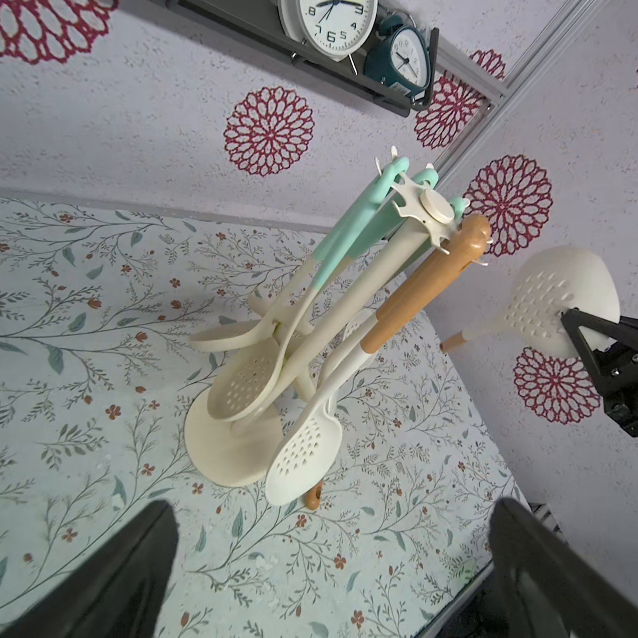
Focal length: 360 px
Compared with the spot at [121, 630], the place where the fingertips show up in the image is higher.
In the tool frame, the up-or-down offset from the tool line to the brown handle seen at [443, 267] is 0.8 centimetres up.
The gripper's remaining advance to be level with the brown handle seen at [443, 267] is 16.3 centimetres.
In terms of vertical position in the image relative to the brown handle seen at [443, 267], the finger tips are further down.
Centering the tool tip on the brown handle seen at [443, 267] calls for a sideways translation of 6.7 centimetres right.
